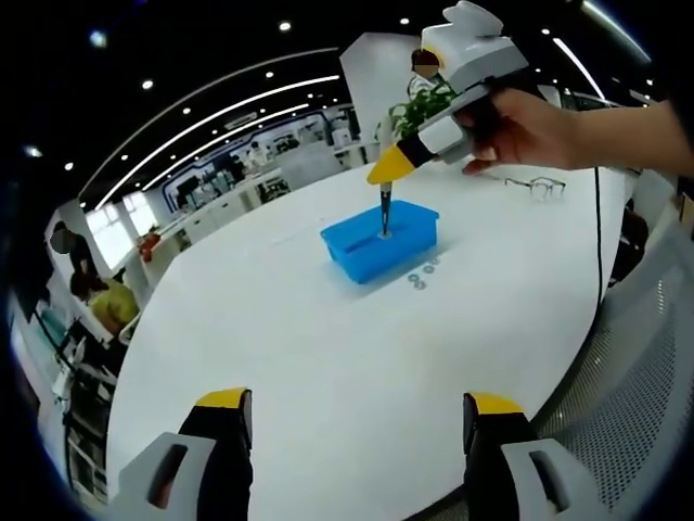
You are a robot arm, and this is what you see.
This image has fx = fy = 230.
Which is the closer of the two, point 204,231 or point 187,319? Return JSON.
=> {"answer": "point 187,319"}
I'm wondering how far point 187,319 is from point 190,139. Report lengths in millimetres. Return JSON.
=> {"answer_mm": 5395}
How far is point 503,354 from where the picture was taken, in millimetres? Return JSON.
=> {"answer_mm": 185}
What is the depth value of point 190,139, in millimetres? Return JSON.
=> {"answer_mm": 3210}
Checking: how far is point 322,355 from my camera right now, in millimetres? Return JSON.
=> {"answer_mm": 244}
